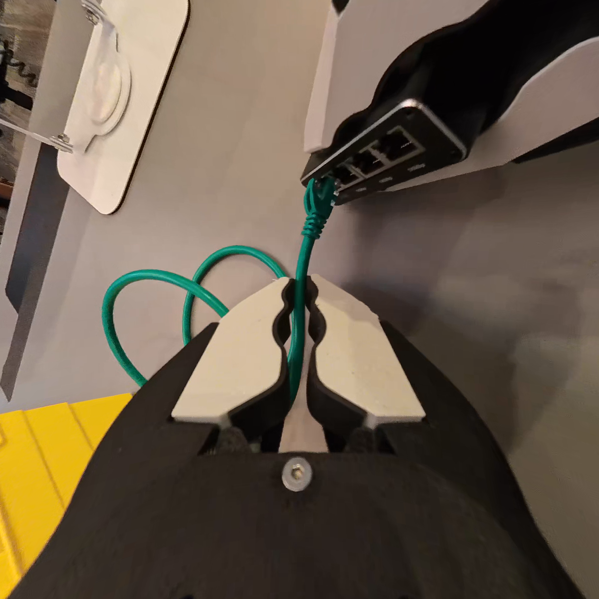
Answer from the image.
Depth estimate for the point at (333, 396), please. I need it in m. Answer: 0.067 m
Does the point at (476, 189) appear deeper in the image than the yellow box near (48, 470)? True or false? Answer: False
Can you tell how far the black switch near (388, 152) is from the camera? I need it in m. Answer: 0.089 m
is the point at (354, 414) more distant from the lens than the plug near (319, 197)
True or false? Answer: False
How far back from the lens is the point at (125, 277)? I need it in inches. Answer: 5.6 in
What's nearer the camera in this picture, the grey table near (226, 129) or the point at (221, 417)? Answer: The point at (221, 417)
